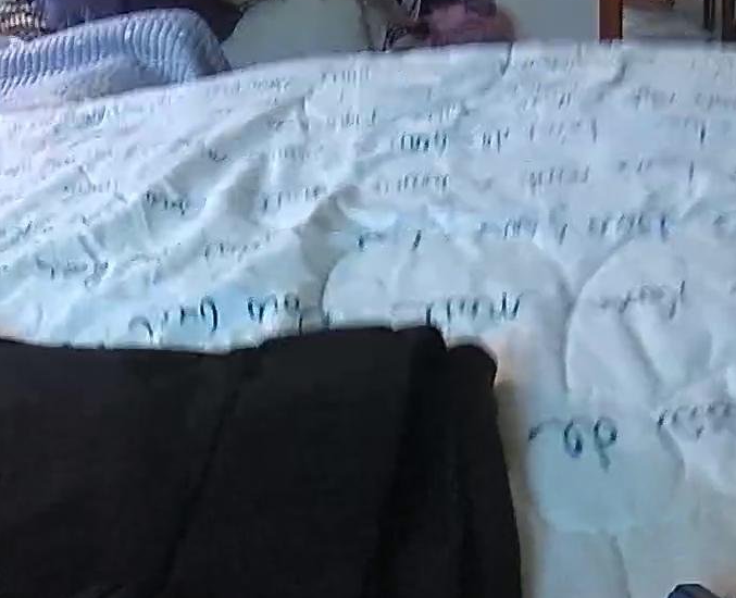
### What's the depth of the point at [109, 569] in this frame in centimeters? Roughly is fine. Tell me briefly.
The camera is 16 cm from the point at [109, 569].

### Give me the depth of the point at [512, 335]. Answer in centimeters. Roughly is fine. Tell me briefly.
The point at [512, 335] sits about 24 cm away.

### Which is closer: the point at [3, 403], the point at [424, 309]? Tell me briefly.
Should be the point at [3, 403].

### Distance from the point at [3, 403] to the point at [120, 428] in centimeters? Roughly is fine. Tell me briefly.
Close to 5 cm.

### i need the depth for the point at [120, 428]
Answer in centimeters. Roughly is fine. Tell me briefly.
The depth is 20 cm.

